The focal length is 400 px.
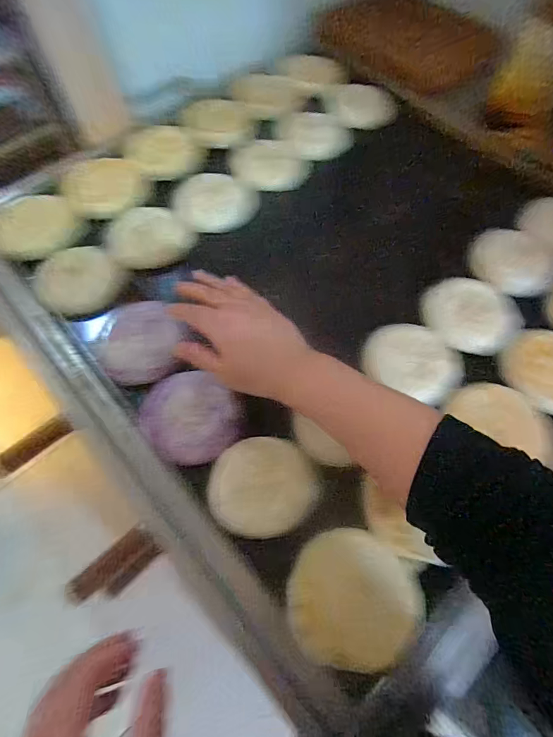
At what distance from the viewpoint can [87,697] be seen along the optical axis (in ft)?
0.787

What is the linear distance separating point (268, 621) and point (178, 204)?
21.45 inches

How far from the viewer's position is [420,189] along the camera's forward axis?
1.899 ft

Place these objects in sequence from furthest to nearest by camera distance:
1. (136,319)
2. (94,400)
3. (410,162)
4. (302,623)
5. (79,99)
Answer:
(79,99) > (410,162) > (136,319) > (94,400) > (302,623)

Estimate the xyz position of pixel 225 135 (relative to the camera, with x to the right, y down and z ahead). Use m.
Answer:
(-0.083, -0.378, 0.650)

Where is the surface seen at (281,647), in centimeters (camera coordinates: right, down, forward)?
(0.5, 24.2, 34.0)

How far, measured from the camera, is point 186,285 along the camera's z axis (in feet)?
1.298

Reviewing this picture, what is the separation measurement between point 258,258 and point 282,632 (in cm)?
46.8

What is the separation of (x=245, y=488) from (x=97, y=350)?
0.244 meters

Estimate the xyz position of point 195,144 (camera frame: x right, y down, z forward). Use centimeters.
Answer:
(-12.8, -35.7, 63.9)

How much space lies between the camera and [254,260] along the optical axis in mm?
591

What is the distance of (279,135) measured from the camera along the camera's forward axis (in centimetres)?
65.4

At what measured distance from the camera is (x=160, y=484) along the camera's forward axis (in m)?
0.405

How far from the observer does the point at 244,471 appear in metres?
0.388

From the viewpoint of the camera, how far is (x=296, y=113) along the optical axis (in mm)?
666

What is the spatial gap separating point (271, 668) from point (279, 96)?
80.3cm

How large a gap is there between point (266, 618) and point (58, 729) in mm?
168

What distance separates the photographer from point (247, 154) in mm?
638

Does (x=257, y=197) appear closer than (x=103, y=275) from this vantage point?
No

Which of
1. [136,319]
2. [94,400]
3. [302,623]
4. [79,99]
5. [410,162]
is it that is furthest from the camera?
[79,99]

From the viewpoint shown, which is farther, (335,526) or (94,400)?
(94,400)

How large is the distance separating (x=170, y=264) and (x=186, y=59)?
522 mm

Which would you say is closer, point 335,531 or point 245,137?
point 335,531
